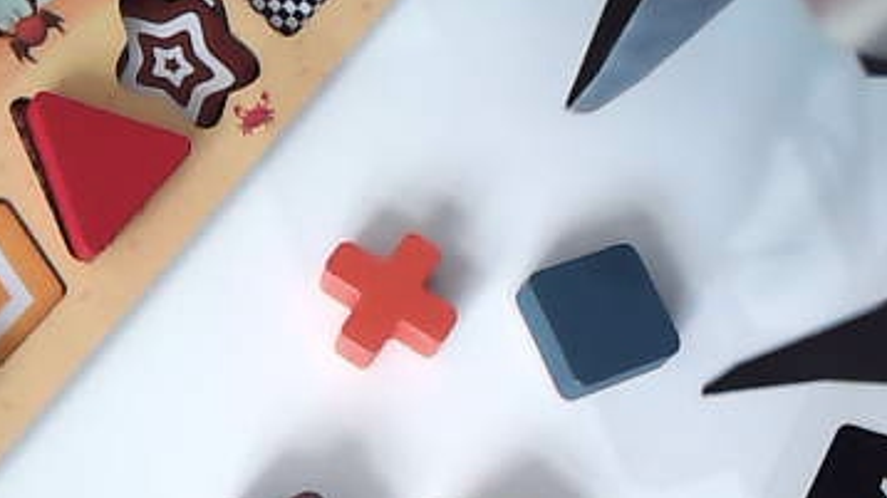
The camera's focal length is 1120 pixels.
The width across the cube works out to 4 centimeters.
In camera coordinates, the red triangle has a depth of 29 centimeters.
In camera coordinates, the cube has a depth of 33 centimeters.
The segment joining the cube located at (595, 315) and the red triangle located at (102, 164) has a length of 14 centimeters.
